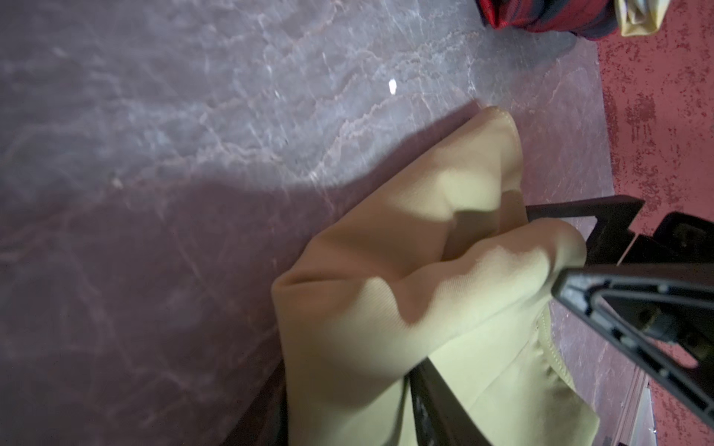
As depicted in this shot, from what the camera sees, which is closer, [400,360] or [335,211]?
[400,360]

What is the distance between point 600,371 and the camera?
316 mm

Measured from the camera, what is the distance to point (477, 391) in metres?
0.14

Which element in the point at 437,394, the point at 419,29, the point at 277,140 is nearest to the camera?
the point at 437,394

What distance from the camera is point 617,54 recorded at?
0.41 meters

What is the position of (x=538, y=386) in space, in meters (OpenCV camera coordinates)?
(0.131, 0.110, 0.179)

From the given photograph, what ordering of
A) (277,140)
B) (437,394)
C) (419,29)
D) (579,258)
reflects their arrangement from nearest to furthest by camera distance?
(437,394) → (277,140) → (579,258) → (419,29)

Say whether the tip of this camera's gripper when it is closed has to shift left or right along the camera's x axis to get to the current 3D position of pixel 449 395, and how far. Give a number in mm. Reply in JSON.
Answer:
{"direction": "right", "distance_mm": 27}

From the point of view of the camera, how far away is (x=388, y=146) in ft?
0.43

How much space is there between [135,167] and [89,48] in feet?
0.11

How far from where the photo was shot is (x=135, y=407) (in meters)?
0.07

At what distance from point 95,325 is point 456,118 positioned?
193 millimetres

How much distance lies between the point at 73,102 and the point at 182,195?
34 millimetres

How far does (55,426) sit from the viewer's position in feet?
0.21

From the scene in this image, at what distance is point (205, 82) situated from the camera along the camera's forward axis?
8.7 cm

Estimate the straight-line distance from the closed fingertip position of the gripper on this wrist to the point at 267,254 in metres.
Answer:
0.05

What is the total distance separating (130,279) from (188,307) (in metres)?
0.02

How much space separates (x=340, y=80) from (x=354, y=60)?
0.047ft

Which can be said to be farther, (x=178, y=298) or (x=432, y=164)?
(x=432, y=164)

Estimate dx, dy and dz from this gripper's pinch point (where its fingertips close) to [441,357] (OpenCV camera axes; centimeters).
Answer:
(4.1, 0.8, 2.1)

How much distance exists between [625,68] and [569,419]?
1.662 feet

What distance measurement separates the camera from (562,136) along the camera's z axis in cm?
27.8

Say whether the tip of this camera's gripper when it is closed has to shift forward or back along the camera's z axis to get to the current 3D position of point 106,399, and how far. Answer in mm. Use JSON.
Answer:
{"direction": "back", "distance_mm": 24}

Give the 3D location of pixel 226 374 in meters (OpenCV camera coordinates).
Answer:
(-0.044, 0.049, 0.086)

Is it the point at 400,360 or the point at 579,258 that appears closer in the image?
the point at 400,360

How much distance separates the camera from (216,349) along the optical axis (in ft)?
0.28

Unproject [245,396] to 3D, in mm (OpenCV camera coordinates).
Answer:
(-39, 58, 89)
